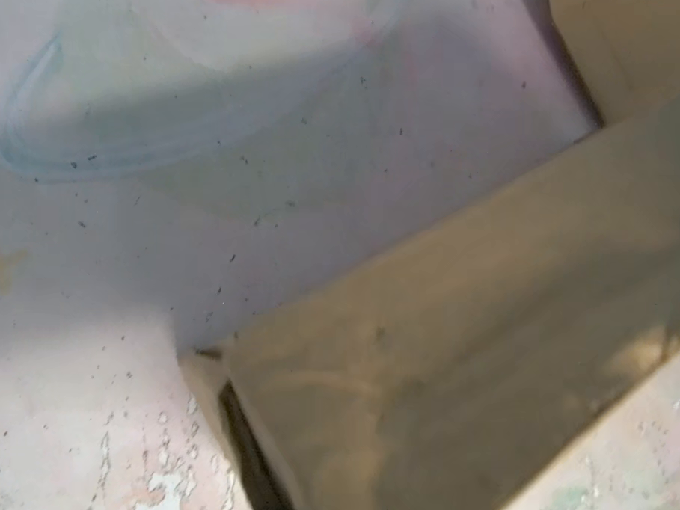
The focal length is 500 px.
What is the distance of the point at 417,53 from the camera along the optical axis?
327 millimetres

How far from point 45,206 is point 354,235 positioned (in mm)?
160

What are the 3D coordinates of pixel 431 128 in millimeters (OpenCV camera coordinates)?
(57, -74, 318)

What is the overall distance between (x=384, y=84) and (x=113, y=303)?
0.20 m

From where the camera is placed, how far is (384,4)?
0.33m

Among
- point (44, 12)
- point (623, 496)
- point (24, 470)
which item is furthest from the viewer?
point (623, 496)

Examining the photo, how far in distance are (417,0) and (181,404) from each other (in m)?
0.28

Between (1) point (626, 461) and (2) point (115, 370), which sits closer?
(2) point (115, 370)

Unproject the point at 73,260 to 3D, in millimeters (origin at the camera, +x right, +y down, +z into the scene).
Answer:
(-131, 2, 243)

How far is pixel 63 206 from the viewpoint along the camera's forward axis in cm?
24.6

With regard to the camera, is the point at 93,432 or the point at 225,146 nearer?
the point at 93,432

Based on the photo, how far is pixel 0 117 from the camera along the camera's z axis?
24.6cm

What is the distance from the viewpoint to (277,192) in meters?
0.28

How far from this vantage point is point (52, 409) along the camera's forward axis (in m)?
0.23

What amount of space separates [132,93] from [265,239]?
103 mm

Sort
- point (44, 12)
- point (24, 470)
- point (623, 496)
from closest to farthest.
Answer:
point (24, 470) < point (44, 12) < point (623, 496)

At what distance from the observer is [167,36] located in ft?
0.92

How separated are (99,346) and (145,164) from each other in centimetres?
8.9

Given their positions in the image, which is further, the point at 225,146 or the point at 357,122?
the point at 357,122

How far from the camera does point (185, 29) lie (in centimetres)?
28.3

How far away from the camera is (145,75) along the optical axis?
10.68 inches

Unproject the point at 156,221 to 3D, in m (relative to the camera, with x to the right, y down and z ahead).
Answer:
(-0.096, -0.016, 0.258)

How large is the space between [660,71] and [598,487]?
0.29 metres
